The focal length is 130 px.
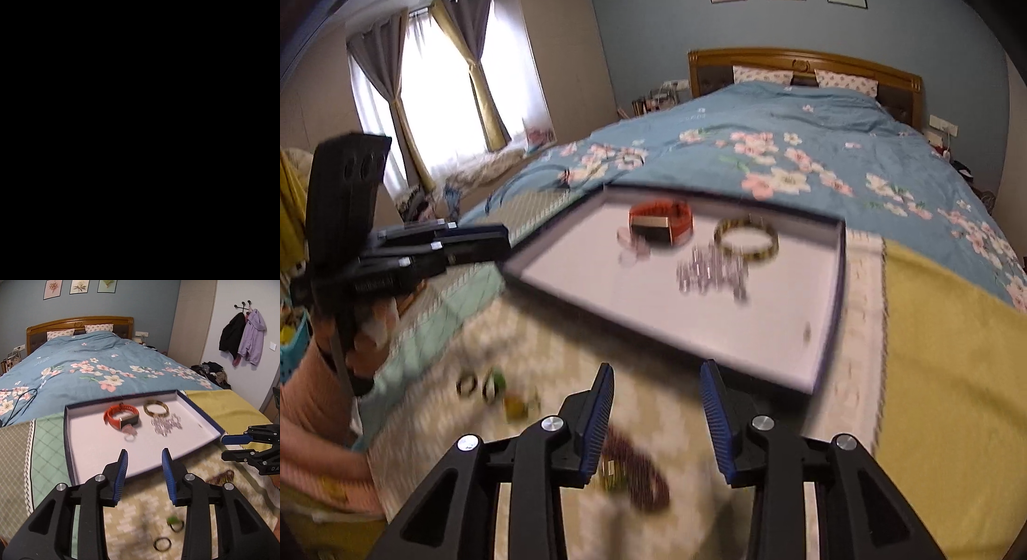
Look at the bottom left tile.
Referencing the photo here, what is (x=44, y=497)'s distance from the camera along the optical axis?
12.9 centimetres

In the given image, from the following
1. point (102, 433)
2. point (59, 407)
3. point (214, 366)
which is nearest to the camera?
point (102, 433)

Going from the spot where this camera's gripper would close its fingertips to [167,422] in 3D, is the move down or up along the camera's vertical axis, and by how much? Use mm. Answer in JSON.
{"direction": "up", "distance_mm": 28}

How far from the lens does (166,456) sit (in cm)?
10.4

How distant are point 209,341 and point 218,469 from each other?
2066mm

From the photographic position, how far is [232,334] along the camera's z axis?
107.2 cm

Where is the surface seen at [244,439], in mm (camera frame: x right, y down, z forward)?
(180, 35, 176)

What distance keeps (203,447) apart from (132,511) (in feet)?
0.55

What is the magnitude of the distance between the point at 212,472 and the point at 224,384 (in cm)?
165.4

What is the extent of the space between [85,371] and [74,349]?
701 millimetres

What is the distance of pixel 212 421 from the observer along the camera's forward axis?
27.6cm

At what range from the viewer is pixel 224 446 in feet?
0.83

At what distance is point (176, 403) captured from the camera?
36.4 centimetres

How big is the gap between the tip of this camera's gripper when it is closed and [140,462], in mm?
85

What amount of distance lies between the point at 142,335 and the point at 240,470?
251.9 centimetres

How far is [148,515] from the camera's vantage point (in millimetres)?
141

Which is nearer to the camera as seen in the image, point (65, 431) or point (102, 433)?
point (65, 431)

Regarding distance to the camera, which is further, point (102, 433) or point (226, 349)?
point (226, 349)

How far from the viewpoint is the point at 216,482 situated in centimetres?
18.3

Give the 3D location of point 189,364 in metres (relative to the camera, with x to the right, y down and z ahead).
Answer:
(0.867, -0.980, 2.073)

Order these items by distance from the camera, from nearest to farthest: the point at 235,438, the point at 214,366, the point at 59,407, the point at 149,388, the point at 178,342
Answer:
the point at 235,438
the point at 59,407
the point at 149,388
the point at 214,366
the point at 178,342

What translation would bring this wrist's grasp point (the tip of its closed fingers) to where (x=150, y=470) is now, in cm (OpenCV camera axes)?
(1.0, 3.6, 4.2)

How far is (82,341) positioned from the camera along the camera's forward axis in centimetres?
138.5

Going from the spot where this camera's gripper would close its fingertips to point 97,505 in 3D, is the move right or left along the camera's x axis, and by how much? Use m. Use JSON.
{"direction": "left", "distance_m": 0.026}

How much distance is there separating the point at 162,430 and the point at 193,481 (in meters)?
0.20

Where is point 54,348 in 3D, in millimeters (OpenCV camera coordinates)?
(-1028, -843, 1162)

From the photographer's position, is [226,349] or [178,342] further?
[178,342]
